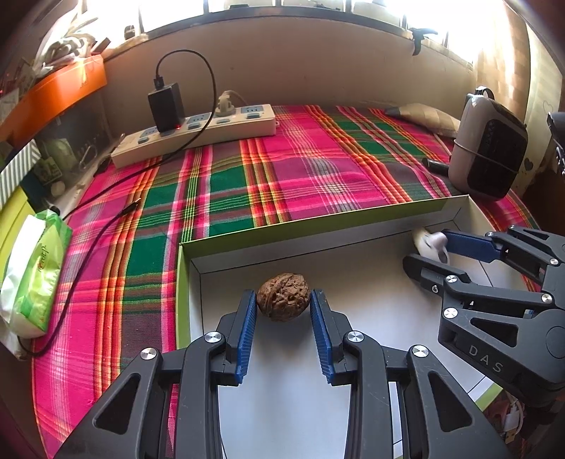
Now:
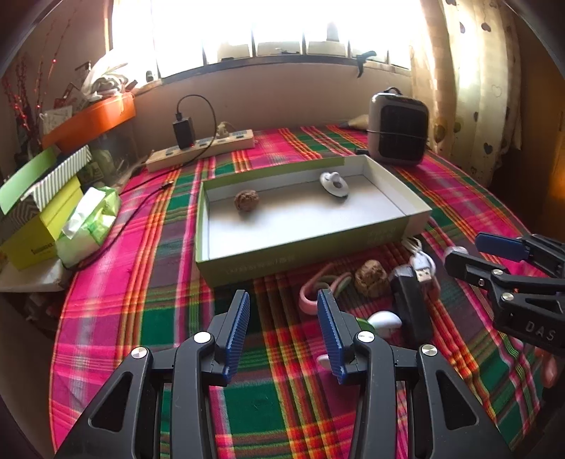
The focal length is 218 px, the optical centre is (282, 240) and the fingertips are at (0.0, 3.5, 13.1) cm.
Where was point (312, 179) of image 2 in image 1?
[392, 232]
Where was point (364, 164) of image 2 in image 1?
[462, 208]
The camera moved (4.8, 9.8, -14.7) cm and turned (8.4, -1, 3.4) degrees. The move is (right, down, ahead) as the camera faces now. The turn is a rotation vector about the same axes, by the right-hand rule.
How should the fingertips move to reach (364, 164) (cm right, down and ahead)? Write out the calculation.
Match in image 1: (462, 208)
Lens distortion: too large to triangulate
Depth by eye ≈ 30.2 cm
Right of the camera ≈ 12.6 cm
Down from the camera ≈ -11.6 cm
Offset = (right, down, depth) − fingertips = (12.6, -11.6, 30.2) − (0.0, 3.5, 13.1) = (12.6, -15.1, 17.1) cm
Between the fingers? no
